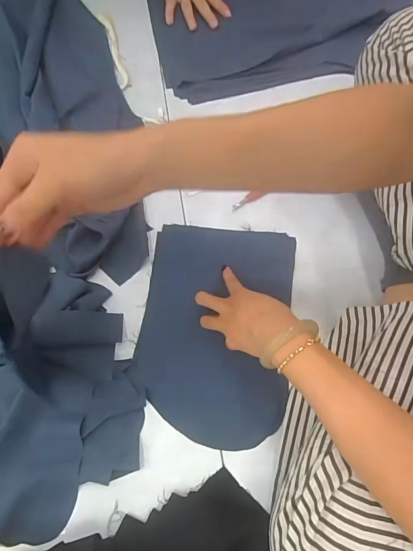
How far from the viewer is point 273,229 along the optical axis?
1.765ft

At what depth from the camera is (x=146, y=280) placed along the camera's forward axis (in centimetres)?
50.7

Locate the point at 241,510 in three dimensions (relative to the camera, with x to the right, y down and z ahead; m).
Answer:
(0.040, 0.272, 0.369)

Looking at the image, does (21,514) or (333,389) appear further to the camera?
(21,514)

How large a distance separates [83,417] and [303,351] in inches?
10.90

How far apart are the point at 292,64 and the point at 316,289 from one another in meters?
0.41

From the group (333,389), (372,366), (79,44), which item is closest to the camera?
(333,389)

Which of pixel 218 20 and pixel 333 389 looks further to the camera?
pixel 218 20

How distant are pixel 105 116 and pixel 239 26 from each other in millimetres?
301

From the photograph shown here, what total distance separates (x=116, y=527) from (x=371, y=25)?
2.884 feet

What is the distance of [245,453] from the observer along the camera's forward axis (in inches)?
16.03

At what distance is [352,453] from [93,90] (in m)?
0.64

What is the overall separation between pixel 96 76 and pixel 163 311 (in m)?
0.42

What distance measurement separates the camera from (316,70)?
2.198 feet

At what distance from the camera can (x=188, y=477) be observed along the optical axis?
39.7 centimetres

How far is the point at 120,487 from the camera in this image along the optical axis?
1.286ft

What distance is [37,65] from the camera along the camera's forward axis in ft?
2.00

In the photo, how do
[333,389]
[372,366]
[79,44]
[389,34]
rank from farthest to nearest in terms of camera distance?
1. [79,44]
2. [389,34]
3. [372,366]
4. [333,389]

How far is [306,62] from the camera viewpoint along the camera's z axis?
67.6 cm

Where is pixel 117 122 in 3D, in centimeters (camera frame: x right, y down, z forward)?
(-13.8, -23.1, 60.6)

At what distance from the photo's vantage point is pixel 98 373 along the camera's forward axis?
1.444ft

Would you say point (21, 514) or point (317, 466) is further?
point (21, 514)

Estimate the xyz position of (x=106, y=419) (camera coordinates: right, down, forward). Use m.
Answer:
(-0.122, 0.181, 0.418)
